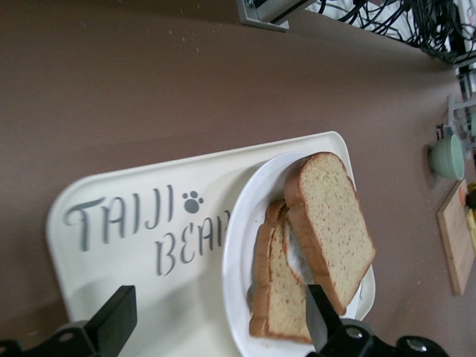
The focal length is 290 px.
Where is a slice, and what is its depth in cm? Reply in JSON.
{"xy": [326, 217], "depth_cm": 27.3}
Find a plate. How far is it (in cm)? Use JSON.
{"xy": [263, 189], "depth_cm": 28.0}
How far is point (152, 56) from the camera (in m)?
0.239
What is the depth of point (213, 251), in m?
0.257
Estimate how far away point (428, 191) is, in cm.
71.2
